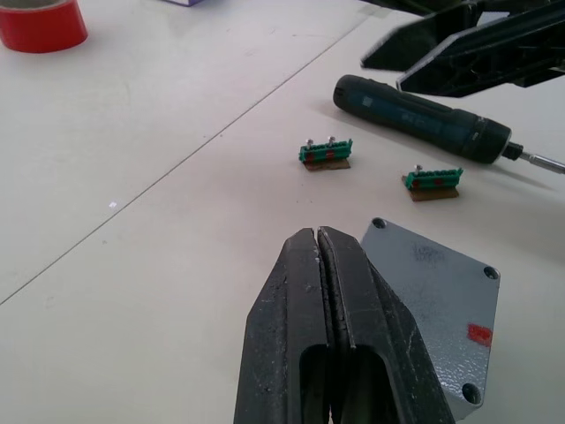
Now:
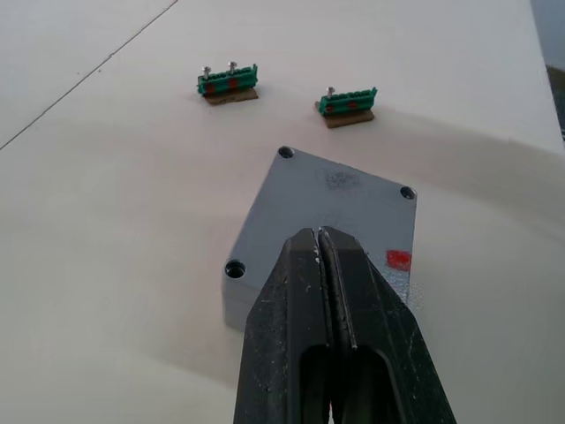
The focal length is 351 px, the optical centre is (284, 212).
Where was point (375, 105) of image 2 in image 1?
[460, 184]
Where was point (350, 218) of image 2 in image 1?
[438, 287]
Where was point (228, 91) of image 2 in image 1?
[325, 161]
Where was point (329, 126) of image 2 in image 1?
[414, 200]
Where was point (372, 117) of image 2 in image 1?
[456, 195]
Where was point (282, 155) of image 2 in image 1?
[375, 225]
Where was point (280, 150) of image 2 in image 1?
[373, 221]
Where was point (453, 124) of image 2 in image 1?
[542, 209]
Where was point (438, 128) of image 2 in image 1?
[525, 211]
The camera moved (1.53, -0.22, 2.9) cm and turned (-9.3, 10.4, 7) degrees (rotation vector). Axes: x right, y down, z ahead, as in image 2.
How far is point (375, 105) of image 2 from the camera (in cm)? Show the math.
Same point in image 1: (460, 184)
Lens distortion: small
Without the rotation = (460, 184) rotated by (9.3, -10.4, -7) degrees = (382, 113)
Disparity in y = 113 − 105 = 8 px, too small to triangulate
Estimated depth ≈ 29.1 cm
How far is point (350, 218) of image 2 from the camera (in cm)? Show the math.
Same point in image 1: (438, 287)
Lens distortion: small
Without the rotation = (438, 287) rotated by (9.3, -10.4, -7) degrees = (369, 212)
Disparity in x = 369 − 350 = 19 px
Pixels from centre = 369 − 284 = 85 px
Depth = (focal length × move right − pixels from centre × move ahead) / disparity = (351 × 1.53 − 85 × 2.9) / 19 = (537.03 − 246.5) / 19 = 290.53 / 19 = 15.3 cm
